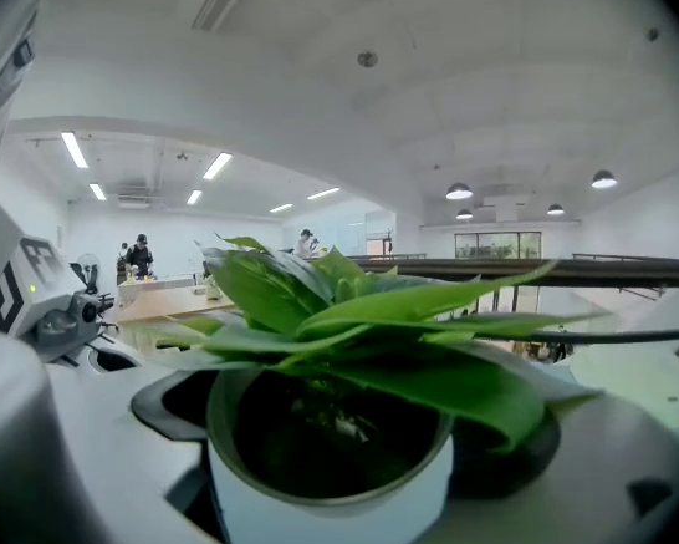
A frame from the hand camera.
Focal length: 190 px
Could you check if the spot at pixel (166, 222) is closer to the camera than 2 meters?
No.
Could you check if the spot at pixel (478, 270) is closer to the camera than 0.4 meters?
No.
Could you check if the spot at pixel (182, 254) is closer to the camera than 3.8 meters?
No.
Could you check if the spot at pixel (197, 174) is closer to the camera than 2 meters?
No.
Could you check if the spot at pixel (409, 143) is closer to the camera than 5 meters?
Yes.
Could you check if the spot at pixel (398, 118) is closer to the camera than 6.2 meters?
Yes.
